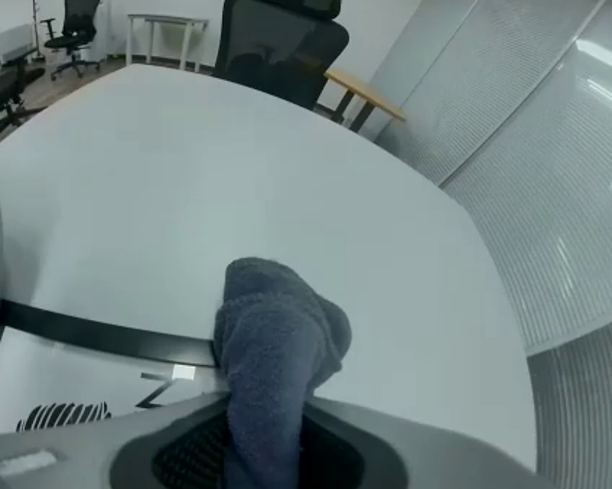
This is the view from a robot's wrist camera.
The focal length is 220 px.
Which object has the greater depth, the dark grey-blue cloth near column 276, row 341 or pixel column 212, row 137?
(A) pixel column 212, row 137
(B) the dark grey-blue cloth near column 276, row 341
(A) pixel column 212, row 137

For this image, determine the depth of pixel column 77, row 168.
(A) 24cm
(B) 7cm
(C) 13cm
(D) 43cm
(C) 13cm

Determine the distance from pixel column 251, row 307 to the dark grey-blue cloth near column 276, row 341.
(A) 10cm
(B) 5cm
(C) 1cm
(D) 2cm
(D) 2cm

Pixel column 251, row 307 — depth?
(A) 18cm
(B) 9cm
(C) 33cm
(B) 9cm

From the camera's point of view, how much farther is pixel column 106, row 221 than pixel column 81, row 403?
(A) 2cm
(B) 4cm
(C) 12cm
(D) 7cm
(D) 7cm

